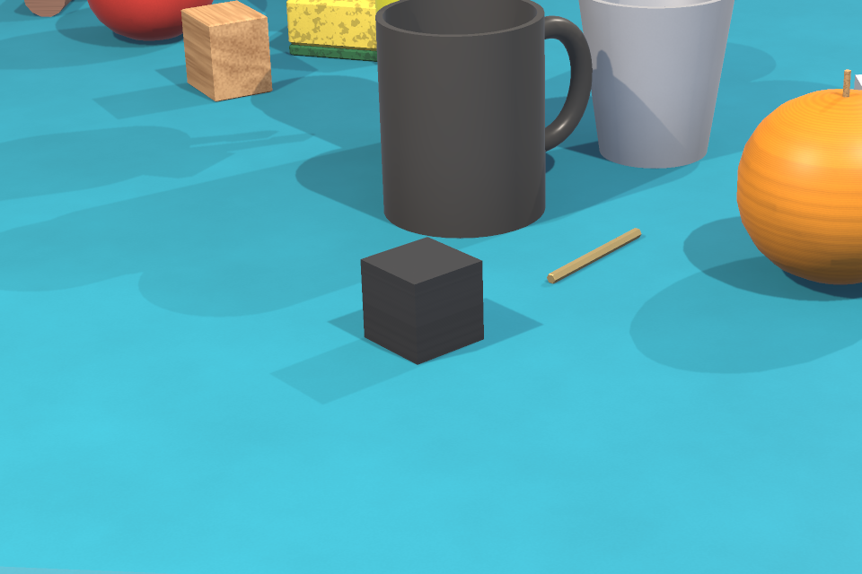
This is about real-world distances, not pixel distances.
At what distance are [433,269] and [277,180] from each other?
0.199 metres

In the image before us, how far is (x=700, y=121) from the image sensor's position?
821 millimetres

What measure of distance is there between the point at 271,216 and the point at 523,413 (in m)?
0.216

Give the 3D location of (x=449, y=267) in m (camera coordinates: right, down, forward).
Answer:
(0.007, -0.007, 0.645)

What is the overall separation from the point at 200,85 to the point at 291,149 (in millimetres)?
109

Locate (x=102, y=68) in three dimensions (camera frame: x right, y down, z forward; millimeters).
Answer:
(-183, -122, 1000)

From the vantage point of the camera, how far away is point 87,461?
0.587 metres

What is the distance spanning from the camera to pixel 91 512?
55.7 centimetres

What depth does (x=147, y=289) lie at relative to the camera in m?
0.715

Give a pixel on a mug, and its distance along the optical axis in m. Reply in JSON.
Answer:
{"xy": [470, 112], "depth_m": 0.732}

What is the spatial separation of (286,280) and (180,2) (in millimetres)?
347

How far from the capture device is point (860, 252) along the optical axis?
665 millimetres

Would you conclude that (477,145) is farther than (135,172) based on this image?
No

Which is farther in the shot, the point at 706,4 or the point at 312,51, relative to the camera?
the point at 312,51

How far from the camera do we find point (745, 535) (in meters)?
0.533

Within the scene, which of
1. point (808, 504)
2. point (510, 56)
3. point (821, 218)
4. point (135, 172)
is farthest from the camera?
point (135, 172)

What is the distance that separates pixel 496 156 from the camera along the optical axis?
0.742 meters

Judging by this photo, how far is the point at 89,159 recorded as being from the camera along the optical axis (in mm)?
861
